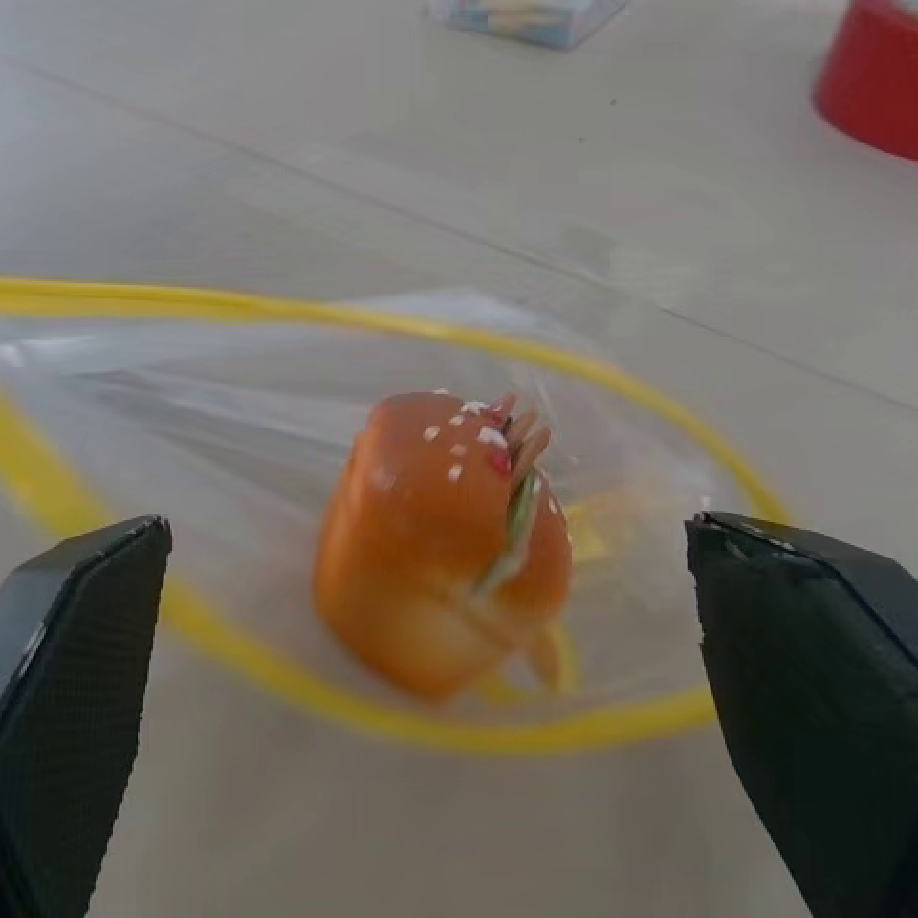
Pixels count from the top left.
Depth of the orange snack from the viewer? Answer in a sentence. The depth is 13 cm.
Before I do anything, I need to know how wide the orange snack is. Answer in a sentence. I'd estimate 5 cm.
